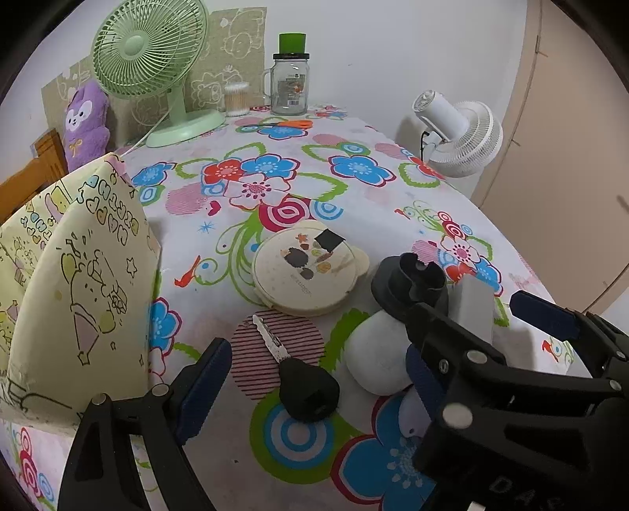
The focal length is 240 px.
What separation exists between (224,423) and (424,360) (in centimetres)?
10.5

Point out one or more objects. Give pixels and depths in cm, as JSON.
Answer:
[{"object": "round tin", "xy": [306, 271], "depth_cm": 16.0}, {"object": "key", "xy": [291, 369], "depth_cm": 12.6}]

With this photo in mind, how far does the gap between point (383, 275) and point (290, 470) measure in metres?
0.128

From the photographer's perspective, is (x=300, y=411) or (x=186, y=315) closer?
(x=300, y=411)

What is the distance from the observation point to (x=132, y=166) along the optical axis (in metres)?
0.285

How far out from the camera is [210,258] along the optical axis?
17.4 cm

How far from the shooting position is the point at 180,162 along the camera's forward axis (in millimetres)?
278

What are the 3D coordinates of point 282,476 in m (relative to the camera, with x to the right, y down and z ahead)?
(-0.018, 0.103, 0.091)

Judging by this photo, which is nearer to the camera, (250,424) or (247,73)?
(250,424)

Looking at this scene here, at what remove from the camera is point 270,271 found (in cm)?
15.9

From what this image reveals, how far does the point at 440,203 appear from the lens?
243 millimetres

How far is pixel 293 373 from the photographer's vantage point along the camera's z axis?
0.124m

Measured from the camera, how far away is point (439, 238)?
20.5 cm

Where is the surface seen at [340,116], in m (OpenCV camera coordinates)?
(0.050, -0.332, 0.428)

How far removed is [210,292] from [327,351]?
88 mm

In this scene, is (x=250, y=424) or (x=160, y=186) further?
(x=160, y=186)

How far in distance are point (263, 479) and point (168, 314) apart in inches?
4.72

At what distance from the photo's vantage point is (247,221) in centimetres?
20.1
